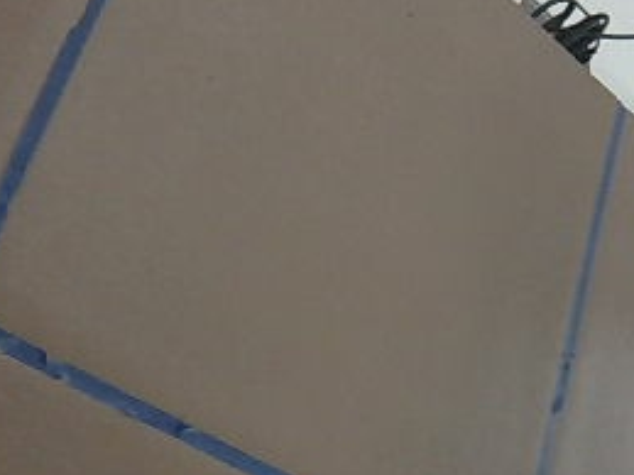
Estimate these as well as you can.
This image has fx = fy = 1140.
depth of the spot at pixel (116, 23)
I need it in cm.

61.7 centimetres.

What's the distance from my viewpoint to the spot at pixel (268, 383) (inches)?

24.9 inches.

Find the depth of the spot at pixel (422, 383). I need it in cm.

70.2 centimetres.

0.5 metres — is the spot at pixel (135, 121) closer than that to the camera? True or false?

False.

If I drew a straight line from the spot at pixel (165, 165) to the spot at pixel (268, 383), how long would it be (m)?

0.131 metres.

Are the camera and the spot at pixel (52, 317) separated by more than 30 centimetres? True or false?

True.

